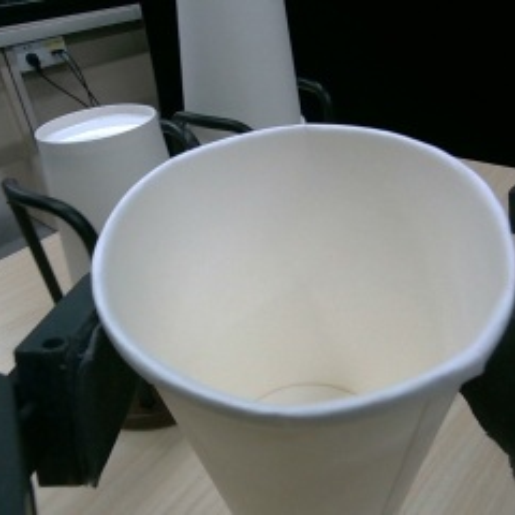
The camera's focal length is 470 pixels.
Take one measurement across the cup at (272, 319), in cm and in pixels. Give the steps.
Physical span ≈ 5.2 cm
Opposite edges: (101, 319), (507, 319)
Span in the image = 507 - 101 = 406 px
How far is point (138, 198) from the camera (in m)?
0.081
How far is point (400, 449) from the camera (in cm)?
6.3
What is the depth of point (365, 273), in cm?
10.5
